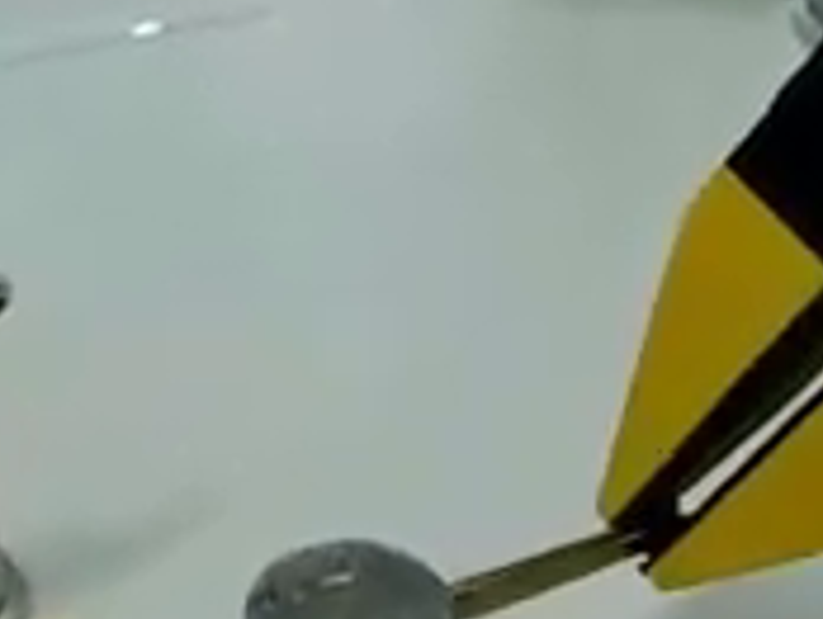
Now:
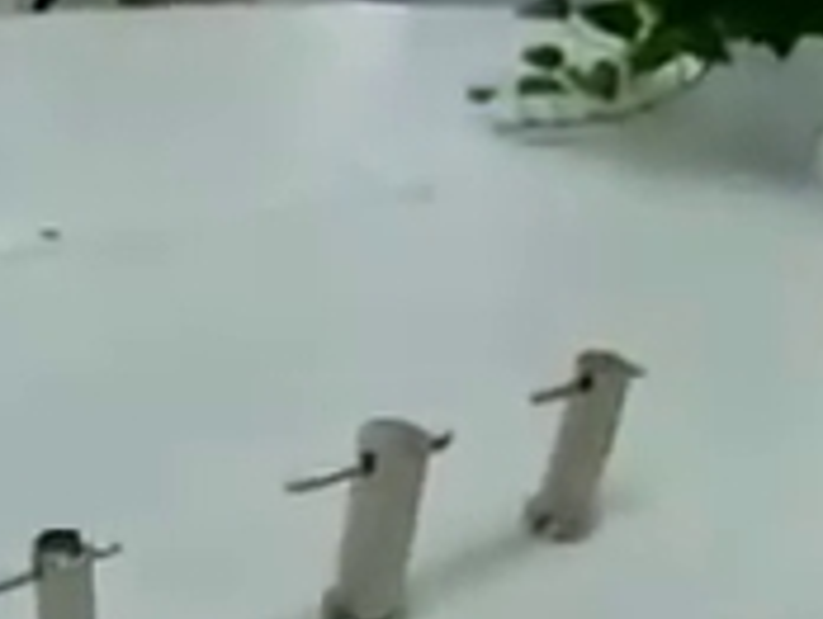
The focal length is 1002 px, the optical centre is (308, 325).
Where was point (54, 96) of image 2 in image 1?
out of view
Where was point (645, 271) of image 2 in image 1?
[535, 79]
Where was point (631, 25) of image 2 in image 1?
out of view
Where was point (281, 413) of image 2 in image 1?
out of view
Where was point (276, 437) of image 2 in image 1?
out of view
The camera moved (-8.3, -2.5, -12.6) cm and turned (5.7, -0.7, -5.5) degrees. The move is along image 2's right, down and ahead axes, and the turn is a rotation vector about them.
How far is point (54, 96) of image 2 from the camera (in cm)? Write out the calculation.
Match in image 1: out of view, so can't triangulate
Depth ~ 75.3 cm
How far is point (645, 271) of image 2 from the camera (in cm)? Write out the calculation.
Match in image 1: (535, 79)
Lens distortion: too large to triangulate
Depth ~ 56.9 cm
